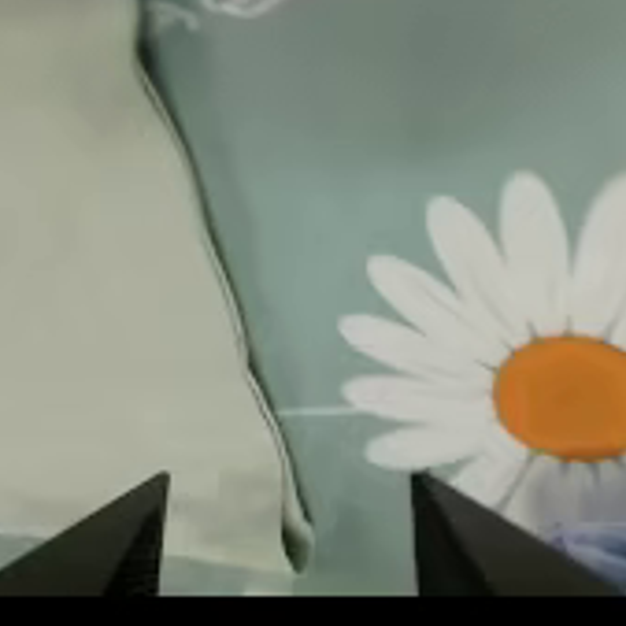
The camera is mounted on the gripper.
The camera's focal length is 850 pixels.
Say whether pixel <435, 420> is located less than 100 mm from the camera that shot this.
Nope
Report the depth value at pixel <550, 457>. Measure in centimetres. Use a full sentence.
Pixel <550, 457> sits 21.8 cm from the camera.
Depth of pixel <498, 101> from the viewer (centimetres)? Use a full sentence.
Relative to the camera, pixel <498, 101> sits at a depth of 18.3 cm.
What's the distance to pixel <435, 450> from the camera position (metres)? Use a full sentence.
Looking through the camera, pixel <435, 450> is about 0.231 m away.
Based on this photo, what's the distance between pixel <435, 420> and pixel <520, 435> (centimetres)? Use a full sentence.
Measured point to point, pixel <435, 420> and pixel <520, 435> are 2.2 cm apart.
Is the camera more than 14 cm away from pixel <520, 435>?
Yep
